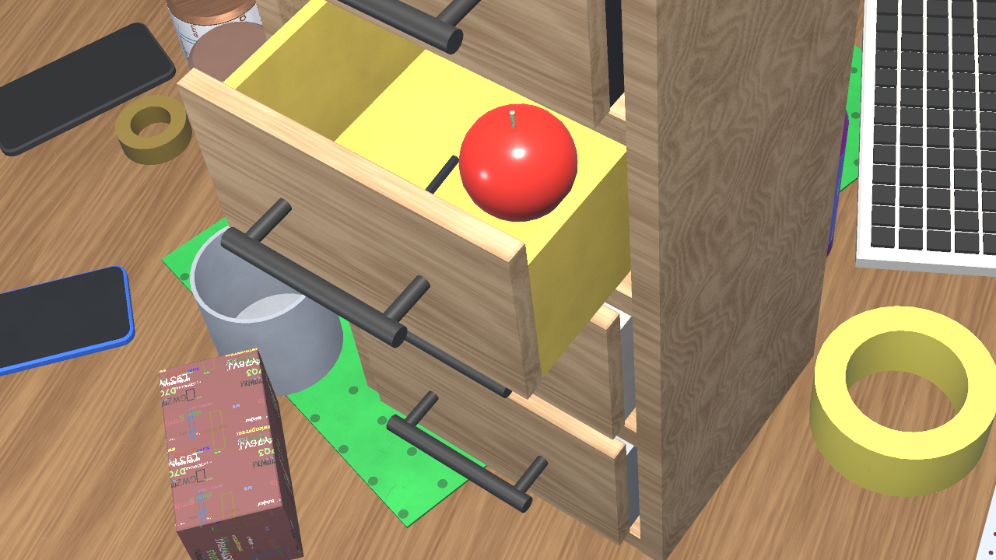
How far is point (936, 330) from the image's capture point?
3.353ft

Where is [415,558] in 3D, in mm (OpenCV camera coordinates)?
(-53, 178, 1013)

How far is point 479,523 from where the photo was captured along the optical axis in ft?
3.356

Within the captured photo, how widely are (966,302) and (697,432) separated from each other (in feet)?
0.907

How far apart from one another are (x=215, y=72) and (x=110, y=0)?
28.6 cm

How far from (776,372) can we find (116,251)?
1.641ft

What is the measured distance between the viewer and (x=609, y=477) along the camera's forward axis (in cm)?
91.7

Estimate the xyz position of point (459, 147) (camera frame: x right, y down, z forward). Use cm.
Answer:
(-2.0, -7.0, 84.0)

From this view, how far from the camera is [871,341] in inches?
40.47

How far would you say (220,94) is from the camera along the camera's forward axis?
72.8 centimetres

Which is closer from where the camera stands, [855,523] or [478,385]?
[478,385]

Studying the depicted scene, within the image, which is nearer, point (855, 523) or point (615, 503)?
point (615, 503)

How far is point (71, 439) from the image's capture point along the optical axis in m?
1.089

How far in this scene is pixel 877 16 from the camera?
4.042 ft

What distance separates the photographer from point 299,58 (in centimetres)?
79.0

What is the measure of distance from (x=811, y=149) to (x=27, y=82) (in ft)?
2.311

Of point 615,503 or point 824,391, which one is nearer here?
point 615,503
